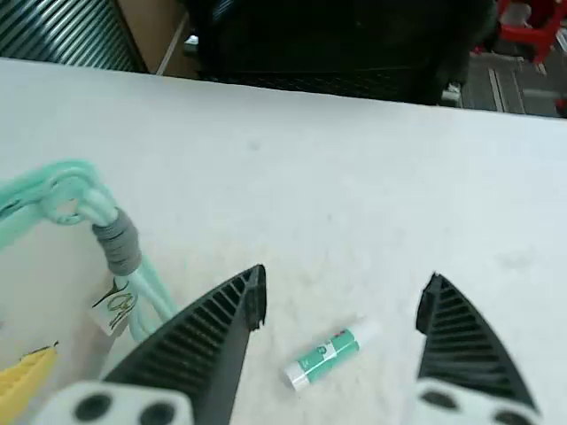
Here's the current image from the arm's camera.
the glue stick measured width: 2 cm
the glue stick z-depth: 30 cm
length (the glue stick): 8 cm
